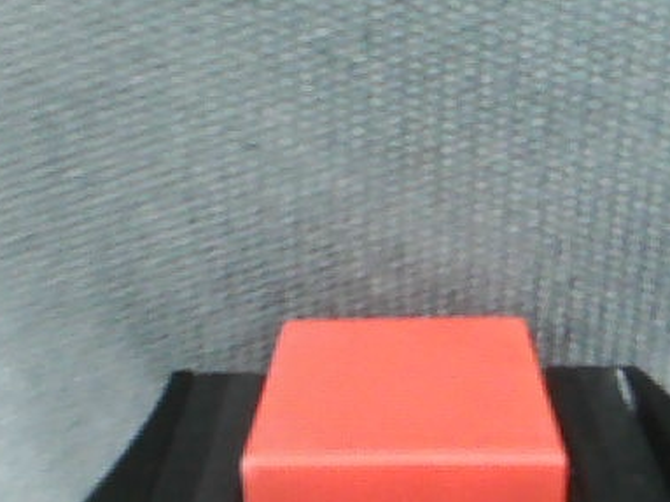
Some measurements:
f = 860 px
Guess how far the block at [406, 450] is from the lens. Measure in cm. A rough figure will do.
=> 9 cm
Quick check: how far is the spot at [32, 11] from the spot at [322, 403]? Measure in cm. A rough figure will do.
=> 6 cm
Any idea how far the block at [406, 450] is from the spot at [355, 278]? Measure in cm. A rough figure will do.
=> 4 cm
